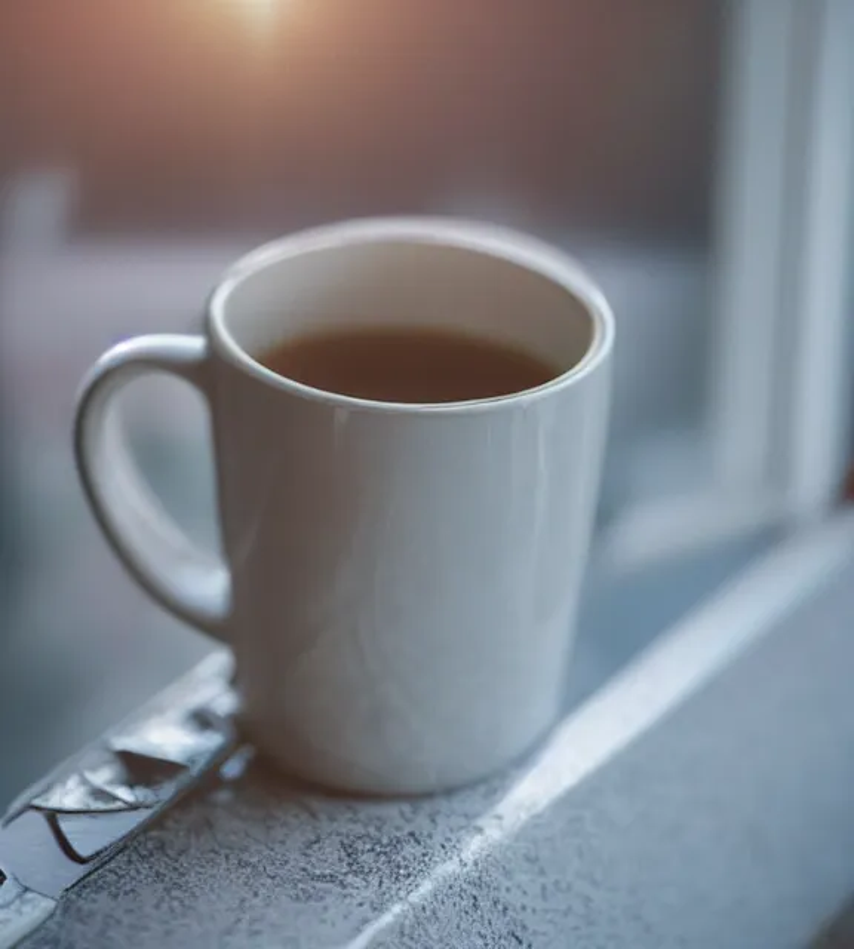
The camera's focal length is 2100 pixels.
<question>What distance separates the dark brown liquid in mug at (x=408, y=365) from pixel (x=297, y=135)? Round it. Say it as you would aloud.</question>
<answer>Six centimetres.</answer>
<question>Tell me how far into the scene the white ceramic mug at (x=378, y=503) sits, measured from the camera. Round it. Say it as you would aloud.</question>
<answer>Forty centimetres.</answer>
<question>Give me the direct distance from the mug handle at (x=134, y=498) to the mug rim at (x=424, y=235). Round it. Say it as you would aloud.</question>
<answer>Eight centimetres.</answer>
